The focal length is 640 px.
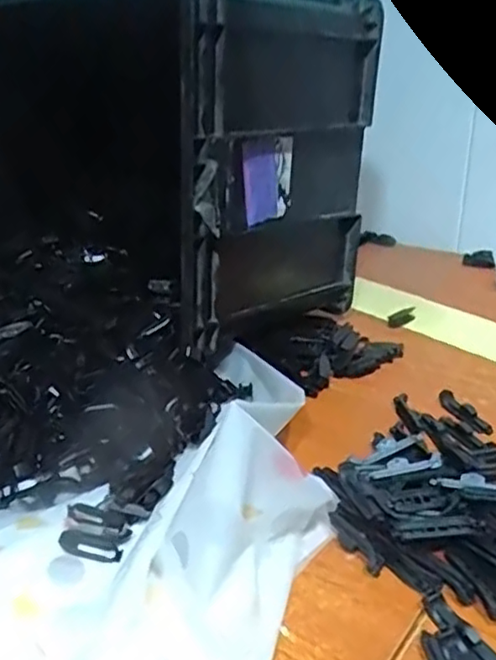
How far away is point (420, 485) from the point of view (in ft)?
1.943

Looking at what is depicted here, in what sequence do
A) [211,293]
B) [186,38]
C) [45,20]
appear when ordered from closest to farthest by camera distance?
1. [186,38]
2. [211,293]
3. [45,20]

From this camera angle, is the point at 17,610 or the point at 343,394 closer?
the point at 17,610

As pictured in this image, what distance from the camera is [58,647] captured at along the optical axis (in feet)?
1.528

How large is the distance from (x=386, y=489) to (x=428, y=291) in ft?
1.710

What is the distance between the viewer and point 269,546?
0.529 m

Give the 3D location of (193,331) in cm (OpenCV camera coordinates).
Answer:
(-6.2, 0.2, 72.9)

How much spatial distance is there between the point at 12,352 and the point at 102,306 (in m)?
0.149

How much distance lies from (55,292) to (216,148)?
38.0cm

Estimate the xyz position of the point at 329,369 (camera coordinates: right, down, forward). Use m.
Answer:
(0.101, 0.049, 0.802)

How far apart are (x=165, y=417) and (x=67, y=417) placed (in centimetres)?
12.3

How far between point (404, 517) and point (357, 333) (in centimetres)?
37.3

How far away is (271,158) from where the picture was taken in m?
0.746

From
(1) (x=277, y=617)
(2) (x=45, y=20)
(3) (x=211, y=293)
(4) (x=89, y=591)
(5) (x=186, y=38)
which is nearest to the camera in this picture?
(1) (x=277, y=617)

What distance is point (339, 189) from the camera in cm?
83.8

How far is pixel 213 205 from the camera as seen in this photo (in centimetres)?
67.9

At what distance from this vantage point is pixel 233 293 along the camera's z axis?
0.767 m

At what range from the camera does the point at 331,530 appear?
58.1cm

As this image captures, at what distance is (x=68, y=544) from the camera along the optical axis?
0.557 m

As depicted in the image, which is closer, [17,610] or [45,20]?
[17,610]

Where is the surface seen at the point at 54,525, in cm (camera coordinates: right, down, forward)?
(-17.7, 17.8, 57.2)

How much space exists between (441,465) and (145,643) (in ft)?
1.053

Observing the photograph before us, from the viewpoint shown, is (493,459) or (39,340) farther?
(39,340)
